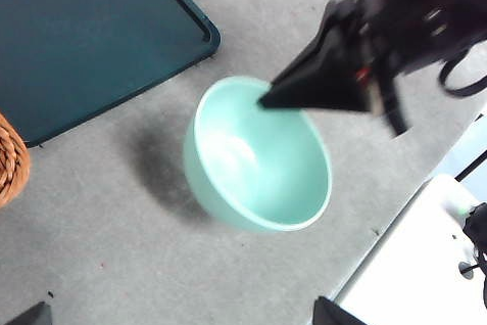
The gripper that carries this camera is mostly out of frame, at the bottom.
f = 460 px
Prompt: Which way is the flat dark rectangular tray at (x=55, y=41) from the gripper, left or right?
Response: To bring the tool in line with the flat dark rectangular tray at (x=55, y=41), nudge it left.

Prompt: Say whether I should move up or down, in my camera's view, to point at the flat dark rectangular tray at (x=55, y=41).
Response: In this camera frame, the fingers aim at the flat dark rectangular tray at (x=55, y=41) once they move up.

